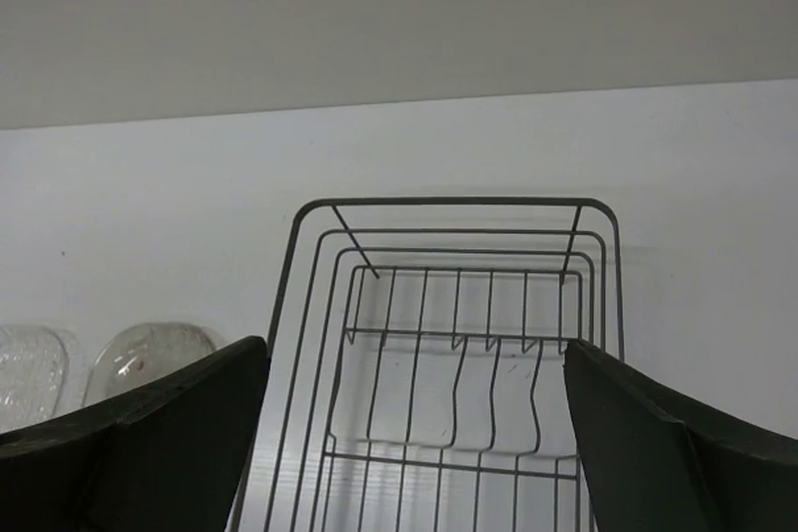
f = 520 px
Depth-wise, along the approach, the dish rack located at (426, 482) lies in front of the fingers by 6.9 cm.
